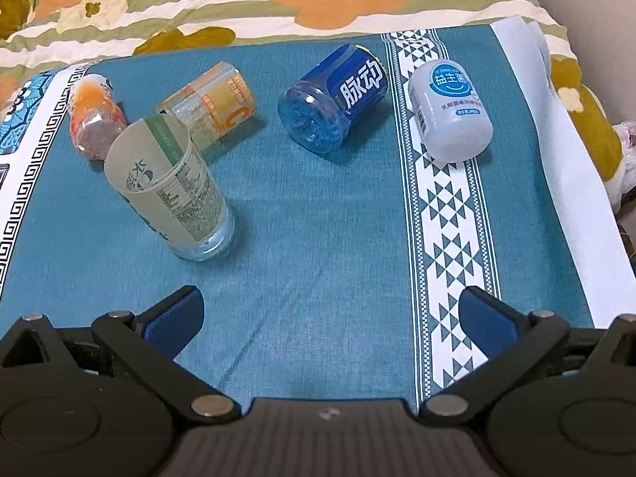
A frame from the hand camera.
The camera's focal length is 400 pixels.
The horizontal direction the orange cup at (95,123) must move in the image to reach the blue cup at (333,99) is right.
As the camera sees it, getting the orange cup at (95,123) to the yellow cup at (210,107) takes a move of 119 millimetres right, 7 millimetres up and 1 millimetre back.
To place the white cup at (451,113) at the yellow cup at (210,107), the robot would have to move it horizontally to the left in the image.
